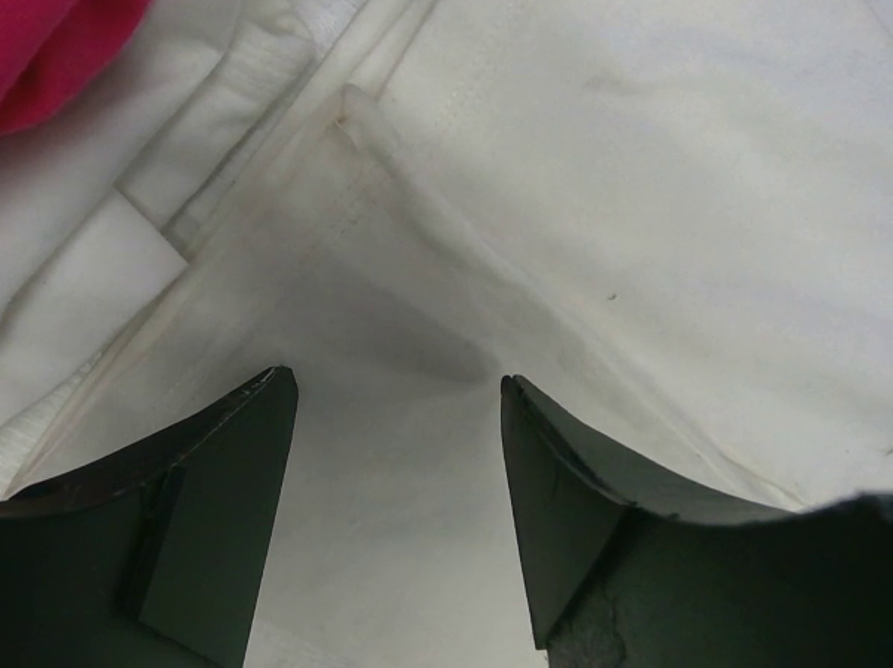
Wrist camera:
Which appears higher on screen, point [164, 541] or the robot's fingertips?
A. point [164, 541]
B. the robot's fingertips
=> B
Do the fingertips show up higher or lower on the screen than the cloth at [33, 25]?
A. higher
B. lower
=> B
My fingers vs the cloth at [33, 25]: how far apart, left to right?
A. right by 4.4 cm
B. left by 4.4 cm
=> B
